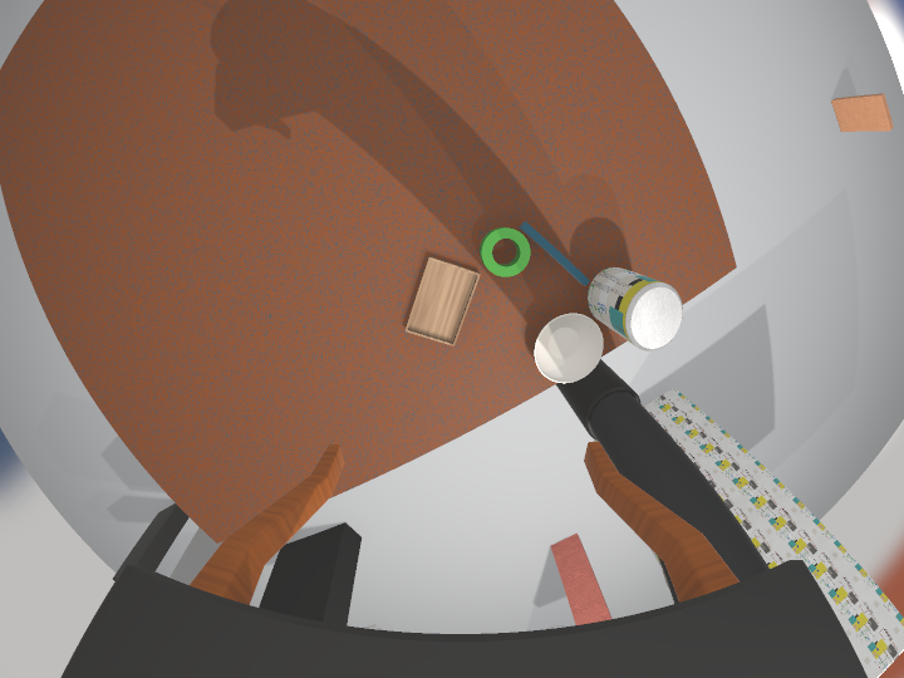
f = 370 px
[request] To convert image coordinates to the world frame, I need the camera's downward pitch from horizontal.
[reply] 71°
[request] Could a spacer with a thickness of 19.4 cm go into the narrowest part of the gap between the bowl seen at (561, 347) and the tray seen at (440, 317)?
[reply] no
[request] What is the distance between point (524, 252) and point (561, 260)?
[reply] 4.9 cm
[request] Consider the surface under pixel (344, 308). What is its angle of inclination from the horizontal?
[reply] 0°
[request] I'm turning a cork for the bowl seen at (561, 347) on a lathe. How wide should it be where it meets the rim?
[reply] 8.8 cm
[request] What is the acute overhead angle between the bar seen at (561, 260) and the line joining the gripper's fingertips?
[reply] 40°
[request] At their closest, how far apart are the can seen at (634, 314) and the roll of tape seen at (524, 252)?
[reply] 9.0 cm
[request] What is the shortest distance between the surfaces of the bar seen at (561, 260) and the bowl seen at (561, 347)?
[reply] 3.4 cm
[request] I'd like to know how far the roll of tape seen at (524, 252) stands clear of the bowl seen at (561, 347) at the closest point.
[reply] 6.8 cm
